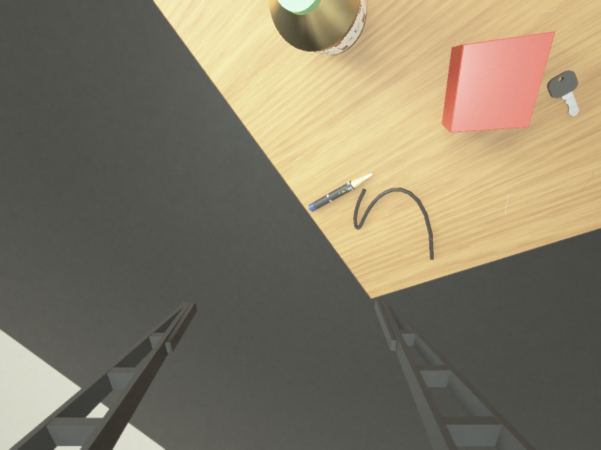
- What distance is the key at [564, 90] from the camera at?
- Around 26.1 centimetres
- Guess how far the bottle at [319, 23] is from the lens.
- Around 18.7 centimetres
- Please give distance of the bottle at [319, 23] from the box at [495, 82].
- Around 16.7 centimetres
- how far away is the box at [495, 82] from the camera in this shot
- Around 23.7 centimetres
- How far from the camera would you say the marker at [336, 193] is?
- Around 36.5 centimetres
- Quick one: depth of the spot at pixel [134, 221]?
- Around 155.1 centimetres
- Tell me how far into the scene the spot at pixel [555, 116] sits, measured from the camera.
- Around 27.5 centimetres
